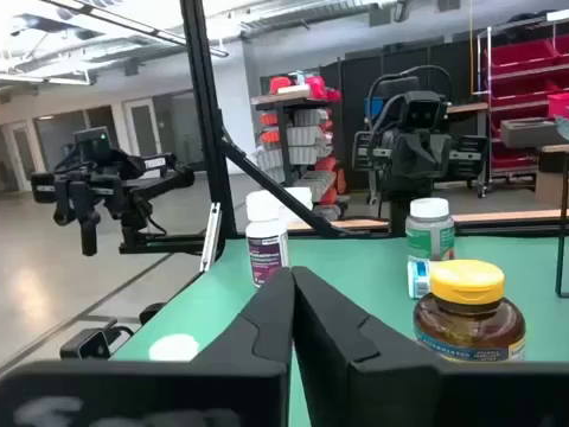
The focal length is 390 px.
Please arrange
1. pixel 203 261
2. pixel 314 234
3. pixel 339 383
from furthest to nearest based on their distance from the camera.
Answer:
pixel 314 234 → pixel 203 261 → pixel 339 383

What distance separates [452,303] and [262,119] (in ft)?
8.60

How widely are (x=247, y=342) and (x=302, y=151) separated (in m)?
2.83

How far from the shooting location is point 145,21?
4.25m

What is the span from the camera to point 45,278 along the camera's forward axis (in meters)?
2.97

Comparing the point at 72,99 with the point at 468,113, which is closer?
the point at 468,113

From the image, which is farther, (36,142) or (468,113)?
(36,142)

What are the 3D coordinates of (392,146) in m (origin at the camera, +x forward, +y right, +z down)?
(0.560, 0.153, -0.095)

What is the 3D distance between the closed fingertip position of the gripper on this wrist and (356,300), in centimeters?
44.7

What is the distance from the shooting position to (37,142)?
496.2 centimetres

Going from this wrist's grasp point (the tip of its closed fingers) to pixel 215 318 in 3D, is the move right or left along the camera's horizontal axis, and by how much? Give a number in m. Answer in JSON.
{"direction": "left", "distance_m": 0.099}

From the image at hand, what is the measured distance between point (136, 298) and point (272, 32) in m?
3.70

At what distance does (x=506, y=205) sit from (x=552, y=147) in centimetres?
121.6

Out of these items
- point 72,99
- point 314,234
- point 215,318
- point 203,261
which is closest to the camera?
point 215,318

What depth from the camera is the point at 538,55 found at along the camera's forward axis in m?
3.58

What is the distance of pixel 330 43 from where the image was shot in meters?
4.62

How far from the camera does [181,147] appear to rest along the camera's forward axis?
16.331 feet

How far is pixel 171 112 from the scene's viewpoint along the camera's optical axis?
4.90 metres

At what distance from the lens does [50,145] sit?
496.4 cm

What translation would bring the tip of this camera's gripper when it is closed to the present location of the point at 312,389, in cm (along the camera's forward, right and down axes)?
(-2.9, 0.5, 1.8)

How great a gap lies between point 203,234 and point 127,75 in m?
4.80

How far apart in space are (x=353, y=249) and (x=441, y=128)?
0.816ft

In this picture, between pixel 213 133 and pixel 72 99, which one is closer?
pixel 213 133

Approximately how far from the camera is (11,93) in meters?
4.83

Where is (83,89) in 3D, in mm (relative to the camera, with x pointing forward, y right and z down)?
(4865, -2685, -1653)

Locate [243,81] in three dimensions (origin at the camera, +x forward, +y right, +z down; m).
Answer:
(4.863, -0.535, -1.690)

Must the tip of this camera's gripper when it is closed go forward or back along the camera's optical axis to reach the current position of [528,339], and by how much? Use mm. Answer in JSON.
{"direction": "forward", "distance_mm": 310}
